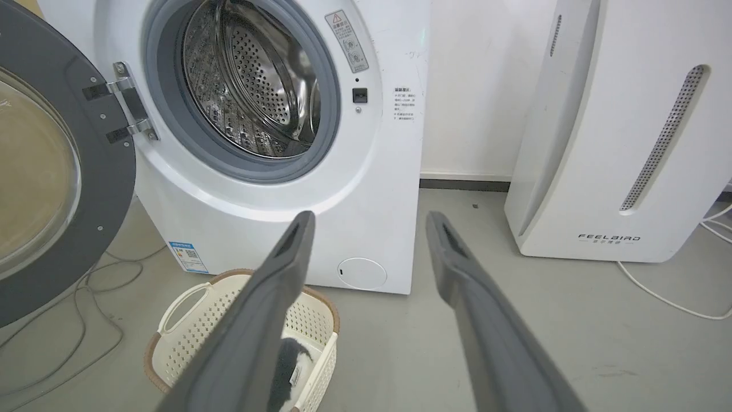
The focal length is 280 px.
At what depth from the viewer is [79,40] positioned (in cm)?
42.7

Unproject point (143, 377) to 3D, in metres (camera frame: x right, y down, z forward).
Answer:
(-0.453, 0.359, 0.555)

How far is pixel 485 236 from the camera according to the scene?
33.14 inches

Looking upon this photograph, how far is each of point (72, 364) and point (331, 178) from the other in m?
0.714

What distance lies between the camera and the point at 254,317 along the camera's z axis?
0.068 m

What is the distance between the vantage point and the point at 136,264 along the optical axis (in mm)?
831

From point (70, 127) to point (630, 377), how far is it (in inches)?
41.24

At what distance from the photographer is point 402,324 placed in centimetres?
63.2

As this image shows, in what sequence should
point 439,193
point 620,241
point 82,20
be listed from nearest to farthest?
point 82,20 → point 620,241 → point 439,193

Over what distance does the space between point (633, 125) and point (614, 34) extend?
17.3 cm

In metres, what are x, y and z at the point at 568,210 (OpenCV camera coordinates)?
(0.468, 0.017, 0.636)

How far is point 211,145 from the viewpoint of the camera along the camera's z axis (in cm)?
55.5

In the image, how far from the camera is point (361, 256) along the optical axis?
0.604 m

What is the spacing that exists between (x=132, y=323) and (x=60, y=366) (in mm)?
156

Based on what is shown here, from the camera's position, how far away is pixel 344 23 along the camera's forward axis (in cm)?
37.1

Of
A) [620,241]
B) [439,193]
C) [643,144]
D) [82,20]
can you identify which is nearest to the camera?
[82,20]

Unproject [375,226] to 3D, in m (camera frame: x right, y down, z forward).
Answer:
(0.021, 0.045, 0.547)

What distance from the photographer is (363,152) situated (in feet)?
1.562

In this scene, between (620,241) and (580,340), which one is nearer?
(580,340)

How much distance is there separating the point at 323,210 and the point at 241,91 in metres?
0.444

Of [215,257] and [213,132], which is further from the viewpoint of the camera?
[215,257]

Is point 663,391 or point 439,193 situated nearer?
point 663,391

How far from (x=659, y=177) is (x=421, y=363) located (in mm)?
613
